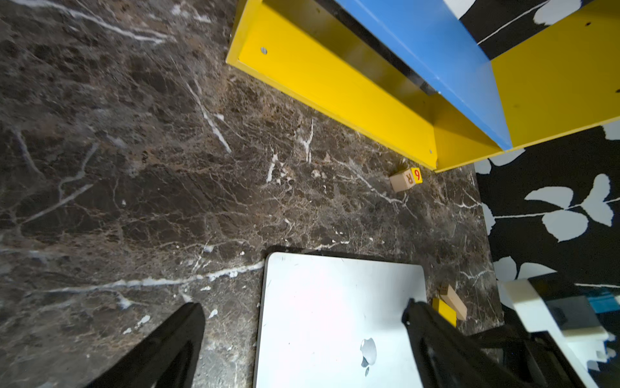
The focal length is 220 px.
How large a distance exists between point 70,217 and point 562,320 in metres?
0.382

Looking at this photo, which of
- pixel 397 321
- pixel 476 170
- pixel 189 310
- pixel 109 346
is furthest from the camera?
pixel 476 170

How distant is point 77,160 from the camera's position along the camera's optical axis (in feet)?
0.580

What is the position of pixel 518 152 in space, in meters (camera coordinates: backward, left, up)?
(-0.676, -0.667, 0.104)

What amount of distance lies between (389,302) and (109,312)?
1.064ft

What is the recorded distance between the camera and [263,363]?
20.9cm

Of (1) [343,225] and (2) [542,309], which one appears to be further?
(1) [343,225]

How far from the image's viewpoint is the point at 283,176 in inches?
11.11

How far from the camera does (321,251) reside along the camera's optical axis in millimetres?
290

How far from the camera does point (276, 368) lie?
0.214m

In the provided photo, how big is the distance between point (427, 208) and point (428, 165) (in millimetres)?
95

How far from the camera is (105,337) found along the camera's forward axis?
0.164 meters

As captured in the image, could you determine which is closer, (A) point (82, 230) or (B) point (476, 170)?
(A) point (82, 230)

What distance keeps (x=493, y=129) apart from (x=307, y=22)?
1.169 feet

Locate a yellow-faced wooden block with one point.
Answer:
[447,310]

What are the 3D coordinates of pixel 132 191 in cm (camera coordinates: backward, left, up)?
(-19.2, 15.2, -0.3)

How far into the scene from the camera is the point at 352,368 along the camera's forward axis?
262 millimetres

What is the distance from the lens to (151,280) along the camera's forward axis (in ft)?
0.611
